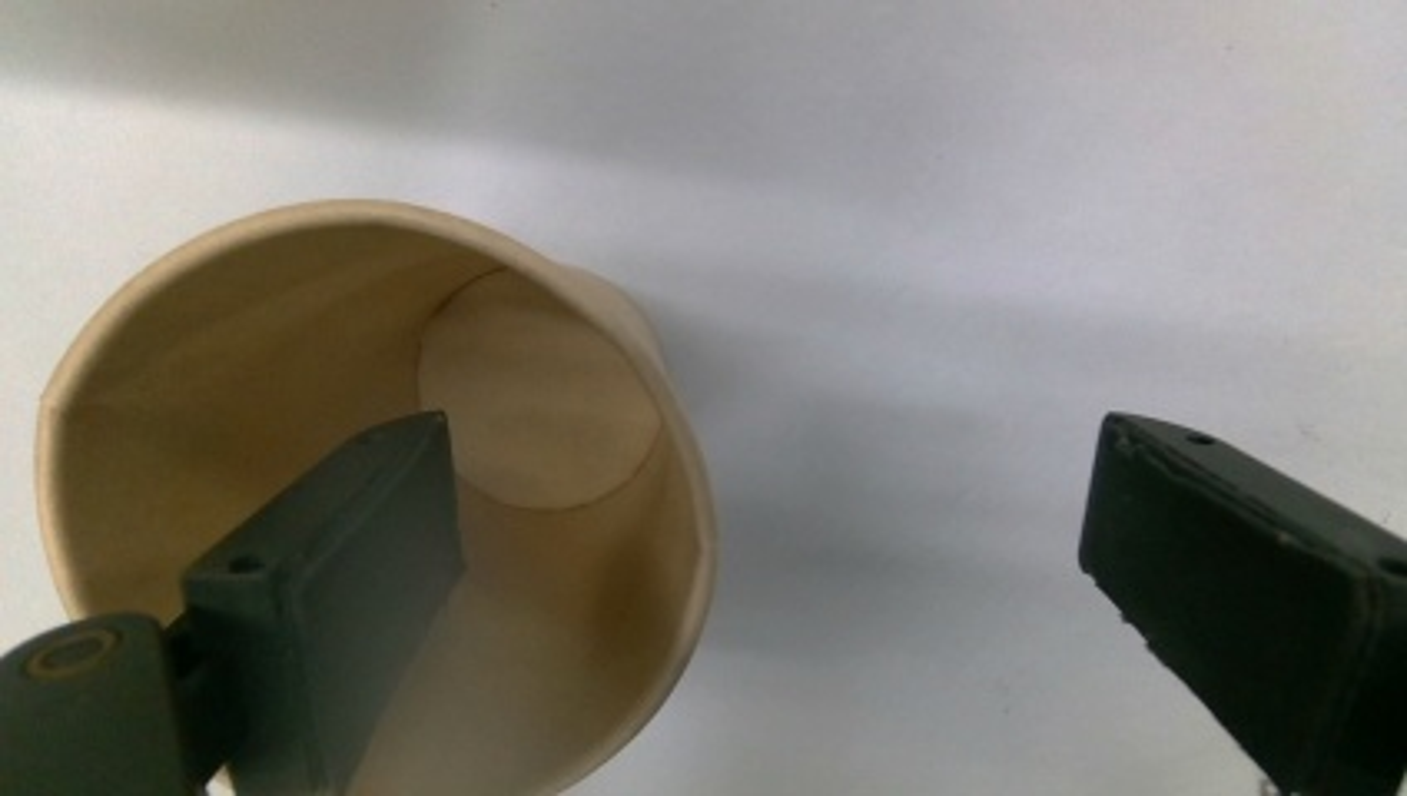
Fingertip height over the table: 4.5cm
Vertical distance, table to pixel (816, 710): 0.0cm
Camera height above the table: 15.3cm
